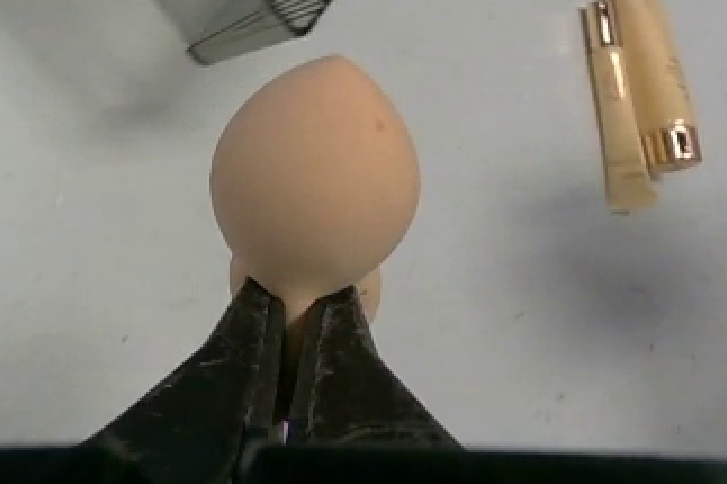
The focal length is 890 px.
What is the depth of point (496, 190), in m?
0.457
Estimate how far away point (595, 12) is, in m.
0.531
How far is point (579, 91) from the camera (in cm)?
52.2
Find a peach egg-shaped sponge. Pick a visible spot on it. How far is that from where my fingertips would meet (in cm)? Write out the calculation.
Where the fingertips would meet: at (304, 299), depth: about 14.9 cm
Peach egg-shaped sponge: at (316, 163), depth: about 12.8 cm
Ahead = object depth - fingertip depth = 12.8 - 14.9 = -2.1 cm
Right of the fingertips: about 0.2 cm
Down from the fingertips: about -2.2 cm
Distance = sqrt(ahead^2 + right^2 + down^2) = sqrt((-2.1)^2 + 0.2^2 + (-2.2)^2) = 3.0 cm
